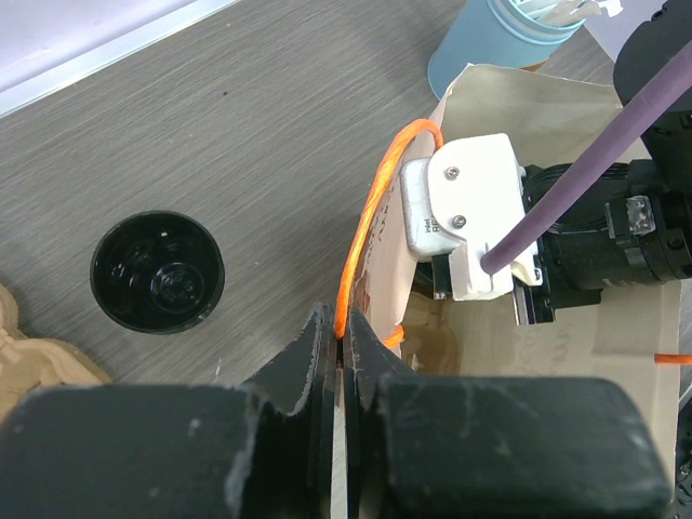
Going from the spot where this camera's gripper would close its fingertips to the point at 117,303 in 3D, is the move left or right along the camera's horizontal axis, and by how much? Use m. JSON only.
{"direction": "left", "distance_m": 0.165}

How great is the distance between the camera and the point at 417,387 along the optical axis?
0.034m

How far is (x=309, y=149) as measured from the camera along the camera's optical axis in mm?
476

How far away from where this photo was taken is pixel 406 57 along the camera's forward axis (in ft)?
1.737

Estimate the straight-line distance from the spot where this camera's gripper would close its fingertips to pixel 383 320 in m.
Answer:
0.047

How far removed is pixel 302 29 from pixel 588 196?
42.9 cm

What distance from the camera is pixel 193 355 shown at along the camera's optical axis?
1.338ft

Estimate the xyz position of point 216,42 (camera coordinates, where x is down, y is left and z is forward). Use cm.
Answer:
(-25.0, 14.8, 47.9)

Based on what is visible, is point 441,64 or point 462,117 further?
point 441,64

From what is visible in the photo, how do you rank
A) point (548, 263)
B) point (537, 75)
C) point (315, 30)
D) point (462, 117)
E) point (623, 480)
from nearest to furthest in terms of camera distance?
point (623, 480)
point (548, 263)
point (537, 75)
point (462, 117)
point (315, 30)

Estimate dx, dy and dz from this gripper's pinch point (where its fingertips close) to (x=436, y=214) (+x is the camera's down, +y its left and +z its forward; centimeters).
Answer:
(-3.6, -3.8, 1.4)

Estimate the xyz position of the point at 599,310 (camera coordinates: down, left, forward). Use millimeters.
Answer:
(28, -147, 245)

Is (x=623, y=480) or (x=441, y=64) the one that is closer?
(x=623, y=480)

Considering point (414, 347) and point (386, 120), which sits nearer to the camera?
point (414, 347)

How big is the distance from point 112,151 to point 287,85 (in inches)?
7.89

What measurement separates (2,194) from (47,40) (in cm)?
16.6

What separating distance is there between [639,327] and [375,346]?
0.187 metres

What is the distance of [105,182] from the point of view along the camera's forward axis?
1.388 feet

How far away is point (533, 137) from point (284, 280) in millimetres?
270

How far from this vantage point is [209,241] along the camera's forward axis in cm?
31.5

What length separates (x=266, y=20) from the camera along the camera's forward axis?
19.64 inches

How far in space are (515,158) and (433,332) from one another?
0.241 meters

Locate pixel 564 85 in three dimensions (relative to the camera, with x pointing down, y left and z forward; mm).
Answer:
(-97, -120, 231)

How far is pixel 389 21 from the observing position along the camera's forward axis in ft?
1.758

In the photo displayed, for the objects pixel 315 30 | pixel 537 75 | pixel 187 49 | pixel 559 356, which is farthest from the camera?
pixel 315 30

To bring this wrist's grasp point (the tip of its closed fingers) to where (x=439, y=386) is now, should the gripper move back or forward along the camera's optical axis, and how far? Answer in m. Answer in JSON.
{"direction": "back", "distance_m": 0.115}

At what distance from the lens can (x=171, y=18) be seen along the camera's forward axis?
0.484 metres
